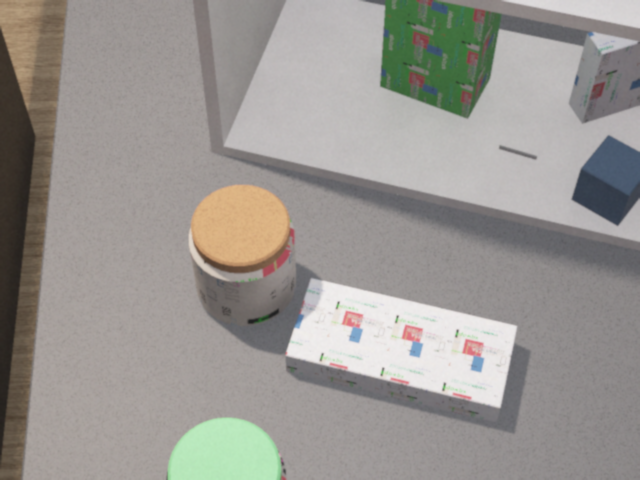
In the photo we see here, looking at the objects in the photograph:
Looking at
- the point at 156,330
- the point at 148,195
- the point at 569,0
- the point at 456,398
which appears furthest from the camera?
the point at 148,195

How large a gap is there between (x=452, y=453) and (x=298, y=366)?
0.143 m

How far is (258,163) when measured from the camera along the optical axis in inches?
43.01

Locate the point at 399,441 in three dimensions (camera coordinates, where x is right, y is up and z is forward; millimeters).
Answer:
(64, -162, 934)

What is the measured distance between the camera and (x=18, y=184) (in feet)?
6.318

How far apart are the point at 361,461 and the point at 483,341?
140 mm

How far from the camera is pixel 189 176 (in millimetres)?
1084

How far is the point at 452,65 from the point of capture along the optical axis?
1058 mm

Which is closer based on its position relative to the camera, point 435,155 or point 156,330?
point 156,330

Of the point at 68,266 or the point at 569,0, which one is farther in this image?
the point at 68,266

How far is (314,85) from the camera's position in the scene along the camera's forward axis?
1130mm

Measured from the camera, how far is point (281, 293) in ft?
3.183

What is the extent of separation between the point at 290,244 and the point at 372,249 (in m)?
0.116

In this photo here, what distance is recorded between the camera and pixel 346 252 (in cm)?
103.6

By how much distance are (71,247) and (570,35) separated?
54.3cm

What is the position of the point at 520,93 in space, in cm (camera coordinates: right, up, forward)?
(19.4, 14.2, 112.4)

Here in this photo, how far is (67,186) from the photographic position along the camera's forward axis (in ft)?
3.535
